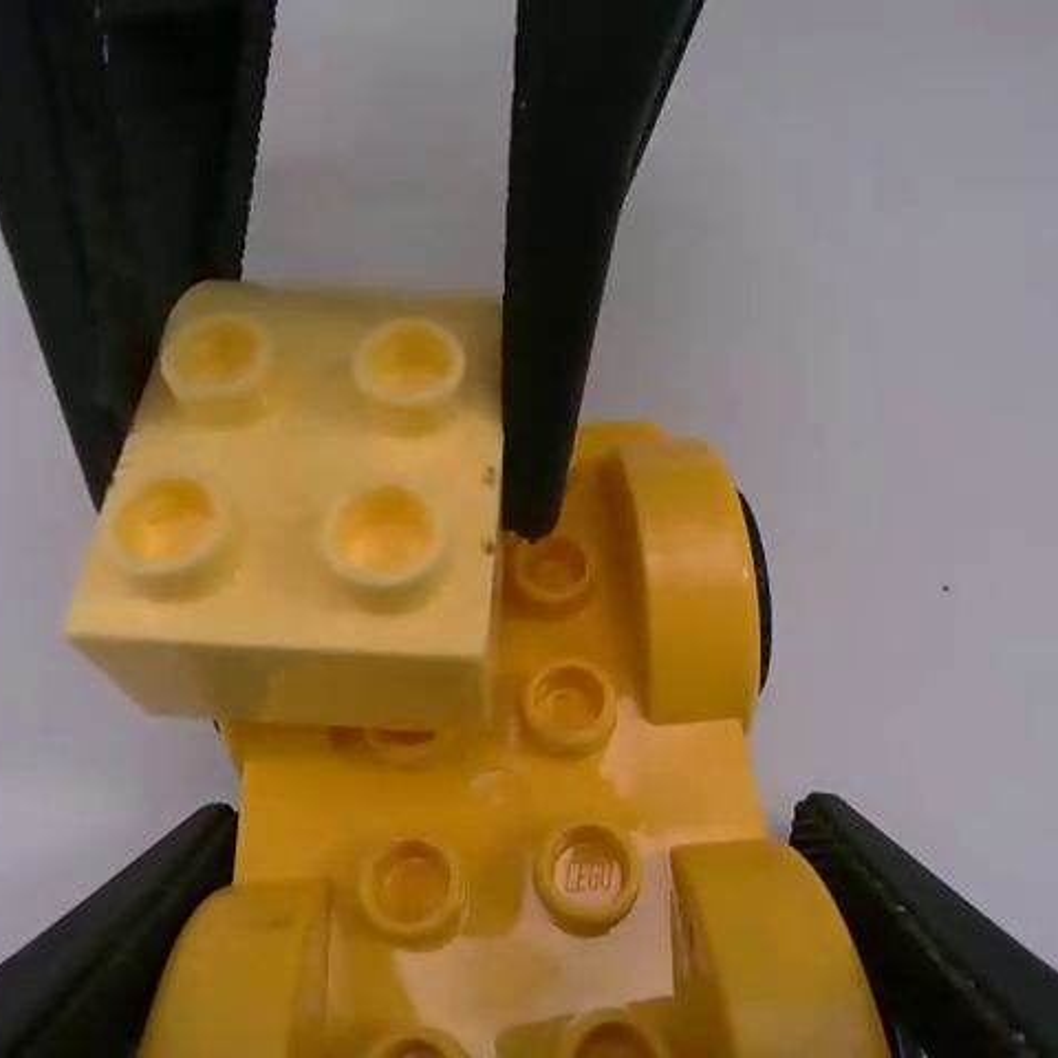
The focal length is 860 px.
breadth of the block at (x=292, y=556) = 3.1 cm
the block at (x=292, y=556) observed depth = 6.9 cm
